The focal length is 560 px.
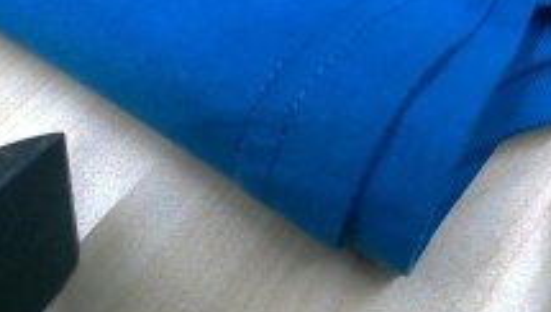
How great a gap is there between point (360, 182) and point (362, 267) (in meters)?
0.03

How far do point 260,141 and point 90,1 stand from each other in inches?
1.66

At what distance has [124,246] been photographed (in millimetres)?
100

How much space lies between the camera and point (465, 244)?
0.10 meters

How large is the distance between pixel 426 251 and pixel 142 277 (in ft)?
0.16

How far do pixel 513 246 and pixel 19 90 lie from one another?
0.324 feet

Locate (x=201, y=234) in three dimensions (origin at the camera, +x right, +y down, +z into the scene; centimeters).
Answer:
(-1.3, 1.4, 10.0)

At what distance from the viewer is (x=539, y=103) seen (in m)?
0.10

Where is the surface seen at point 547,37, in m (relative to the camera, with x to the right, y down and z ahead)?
(0.048, -0.021, 0.094)

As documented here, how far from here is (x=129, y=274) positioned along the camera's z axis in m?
0.10

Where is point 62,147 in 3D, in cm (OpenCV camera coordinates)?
(-3.0, -0.1, 8.0)

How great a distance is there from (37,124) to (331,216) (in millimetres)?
62

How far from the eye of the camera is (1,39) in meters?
0.12

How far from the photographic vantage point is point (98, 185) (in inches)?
4.09

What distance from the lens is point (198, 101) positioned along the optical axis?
0.08 m

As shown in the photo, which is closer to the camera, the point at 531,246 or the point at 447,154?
the point at 447,154

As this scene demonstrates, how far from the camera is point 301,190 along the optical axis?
3.35 inches

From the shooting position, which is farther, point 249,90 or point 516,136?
point 516,136

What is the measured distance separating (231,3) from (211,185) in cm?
3.3

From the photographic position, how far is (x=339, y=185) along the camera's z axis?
0.260ft
